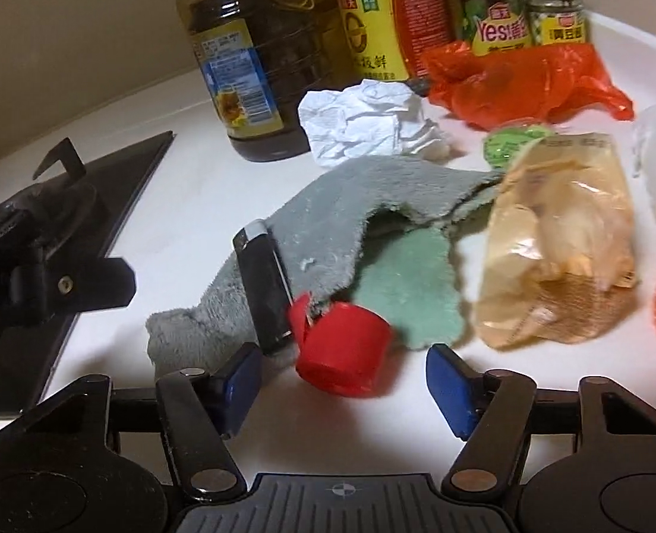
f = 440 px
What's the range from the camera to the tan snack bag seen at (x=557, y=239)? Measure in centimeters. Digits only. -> 14.4
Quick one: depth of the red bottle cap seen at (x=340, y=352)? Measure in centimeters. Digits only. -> 13.0
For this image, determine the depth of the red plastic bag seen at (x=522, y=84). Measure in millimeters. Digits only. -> 279
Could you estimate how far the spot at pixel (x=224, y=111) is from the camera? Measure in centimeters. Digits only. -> 35.4
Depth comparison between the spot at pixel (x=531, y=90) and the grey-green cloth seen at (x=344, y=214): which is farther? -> spot at pixel (x=531, y=90)
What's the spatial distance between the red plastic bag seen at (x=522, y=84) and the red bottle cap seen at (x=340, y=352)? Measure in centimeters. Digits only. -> 25.5
